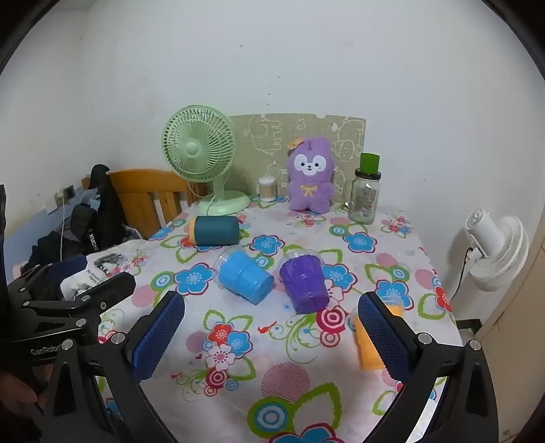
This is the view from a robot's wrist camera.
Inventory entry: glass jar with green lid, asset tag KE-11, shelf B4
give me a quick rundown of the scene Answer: A table with a flowery cloth stands against a white wall, with several colored cup-like containers lying on it. A green fan, a purple plush toy and a clear jar with a green lid are toward the back. Black gripper parts are in the foreground, with a wooden chair on the left and a white fan on the right.
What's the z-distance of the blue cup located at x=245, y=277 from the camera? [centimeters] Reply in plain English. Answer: 30.6 centimeters or so.
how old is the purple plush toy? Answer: Can't tell the plush toy's age from a photo.
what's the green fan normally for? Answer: Moving air to cool people or a room.
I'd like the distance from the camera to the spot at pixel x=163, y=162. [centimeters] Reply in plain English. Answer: Maybe 75.2 centimeters.
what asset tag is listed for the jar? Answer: The jar's asset tag is KE-11.
